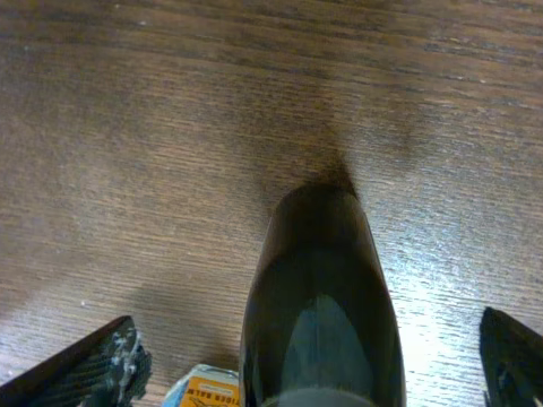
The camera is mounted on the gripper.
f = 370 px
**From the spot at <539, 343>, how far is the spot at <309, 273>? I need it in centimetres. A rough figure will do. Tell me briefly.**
The Euclidean distance from the spot at <539, 343> to the spot at <309, 273> measures 5 cm.

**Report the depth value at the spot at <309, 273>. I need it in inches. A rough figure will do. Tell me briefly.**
The spot at <309, 273> lies at roughly 3 in from the camera.

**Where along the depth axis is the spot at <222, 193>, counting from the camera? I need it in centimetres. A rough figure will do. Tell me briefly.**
The camera sees the spot at <222, 193> at a depth of 14 cm.

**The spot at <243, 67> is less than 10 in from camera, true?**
Yes.

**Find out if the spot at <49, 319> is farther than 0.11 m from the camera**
Yes.

